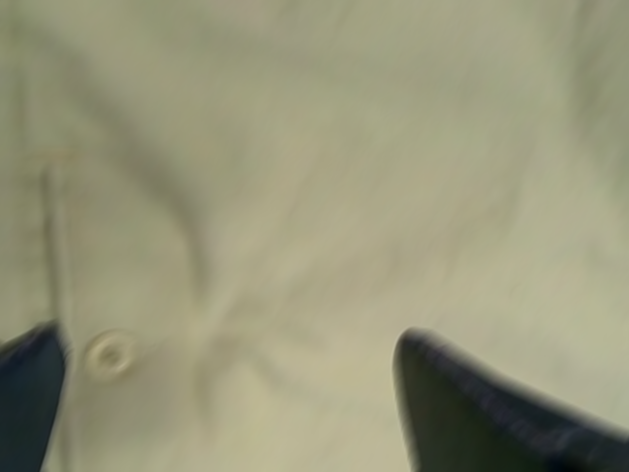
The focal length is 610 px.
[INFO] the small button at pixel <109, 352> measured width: 1.6 centimeters
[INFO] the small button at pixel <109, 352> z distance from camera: 21.5 centimeters
